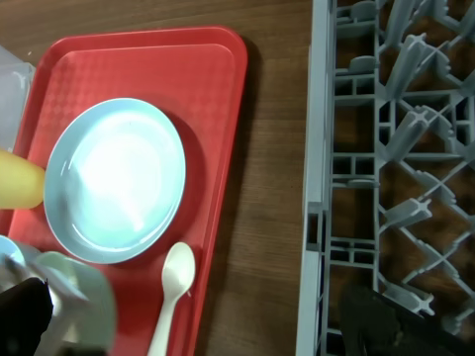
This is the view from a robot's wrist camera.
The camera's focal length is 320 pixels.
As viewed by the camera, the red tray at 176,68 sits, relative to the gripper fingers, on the left.
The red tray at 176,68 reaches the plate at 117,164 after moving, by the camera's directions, 6.9 centimeters to the left, 11.1 centimeters down and 0.1 centimeters forward.
